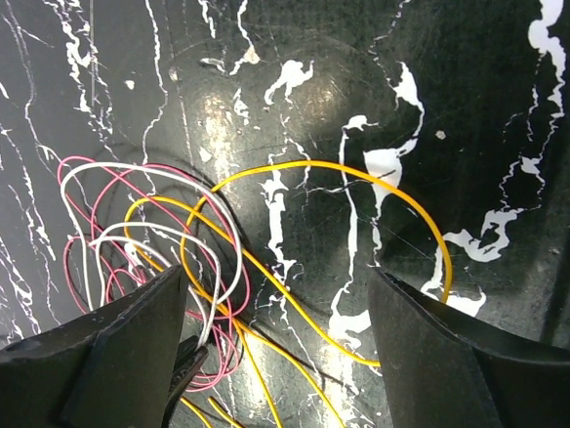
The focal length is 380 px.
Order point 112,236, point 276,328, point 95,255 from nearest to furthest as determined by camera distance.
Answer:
point 276,328
point 112,236
point 95,255

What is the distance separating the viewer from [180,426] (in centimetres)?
28.4

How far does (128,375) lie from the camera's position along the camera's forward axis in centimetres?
9.0

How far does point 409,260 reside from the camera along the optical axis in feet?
0.49

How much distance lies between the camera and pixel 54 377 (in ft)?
0.20

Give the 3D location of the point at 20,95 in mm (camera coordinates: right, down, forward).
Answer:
(-150, -67, 215)

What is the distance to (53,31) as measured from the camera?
18.6 centimetres

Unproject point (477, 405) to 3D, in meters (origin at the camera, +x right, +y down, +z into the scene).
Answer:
(0.034, 0.033, 0.065)

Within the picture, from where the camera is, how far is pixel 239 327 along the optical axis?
205mm

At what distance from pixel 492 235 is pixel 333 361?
98mm

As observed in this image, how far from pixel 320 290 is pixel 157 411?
87 mm

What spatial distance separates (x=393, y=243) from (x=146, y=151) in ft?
0.41

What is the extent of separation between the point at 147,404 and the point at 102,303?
0.18 metres

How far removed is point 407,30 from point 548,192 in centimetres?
6.7

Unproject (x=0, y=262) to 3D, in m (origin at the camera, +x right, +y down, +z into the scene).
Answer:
(-0.237, 0.040, 0.310)

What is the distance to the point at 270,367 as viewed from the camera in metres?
0.21

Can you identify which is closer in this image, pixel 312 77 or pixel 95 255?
pixel 312 77

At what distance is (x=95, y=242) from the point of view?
234 millimetres

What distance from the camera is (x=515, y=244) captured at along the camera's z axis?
130mm

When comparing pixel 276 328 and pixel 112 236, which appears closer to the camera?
pixel 276 328

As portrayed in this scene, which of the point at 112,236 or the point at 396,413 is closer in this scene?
the point at 396,413

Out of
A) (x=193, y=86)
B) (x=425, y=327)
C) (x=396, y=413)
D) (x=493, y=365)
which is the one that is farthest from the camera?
(x=193, y=86)

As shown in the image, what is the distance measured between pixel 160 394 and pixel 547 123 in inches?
5.55
